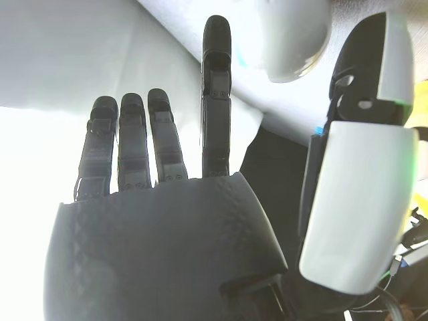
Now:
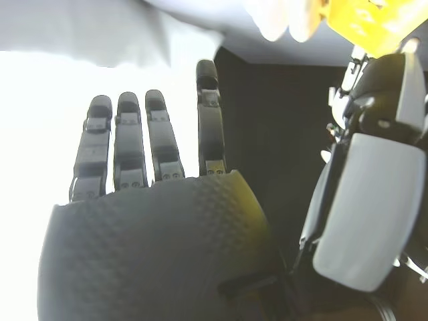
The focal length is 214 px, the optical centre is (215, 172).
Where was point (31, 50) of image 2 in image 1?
[32, 100]
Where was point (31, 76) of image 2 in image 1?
[20, 131]
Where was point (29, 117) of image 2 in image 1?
[1, 180]
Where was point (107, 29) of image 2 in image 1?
[147, 88]
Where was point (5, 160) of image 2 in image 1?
out of view
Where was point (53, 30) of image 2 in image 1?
[74, 79]
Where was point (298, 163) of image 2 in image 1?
[290, 244]
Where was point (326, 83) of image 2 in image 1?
hidden
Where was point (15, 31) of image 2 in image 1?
[16, 72]
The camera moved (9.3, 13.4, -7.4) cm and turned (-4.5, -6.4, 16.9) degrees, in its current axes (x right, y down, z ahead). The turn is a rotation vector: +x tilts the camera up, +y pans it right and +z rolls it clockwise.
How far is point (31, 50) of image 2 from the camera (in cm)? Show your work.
Match in image 1: (32, 100)
Lens distortion: too large to triangulate
Estimated depth ≈ 27.2 cm
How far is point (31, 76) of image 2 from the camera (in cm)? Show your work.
Match in image 1: (20, 131)
Lens distortion: too large to triangulate
Estimated depth ≈ 28.6 cm
